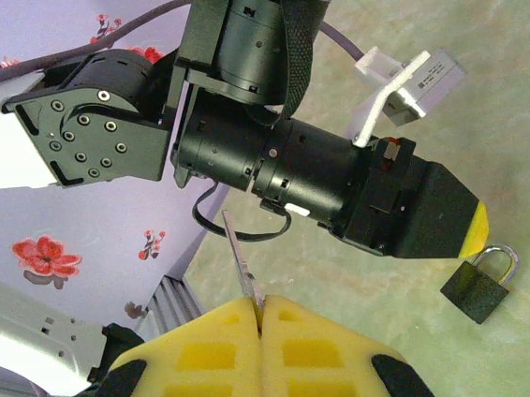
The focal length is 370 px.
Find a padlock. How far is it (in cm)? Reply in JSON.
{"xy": [470, 288], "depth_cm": 23.3}
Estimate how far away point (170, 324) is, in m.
0.611
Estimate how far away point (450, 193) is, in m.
0.205
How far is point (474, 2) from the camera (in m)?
0.378
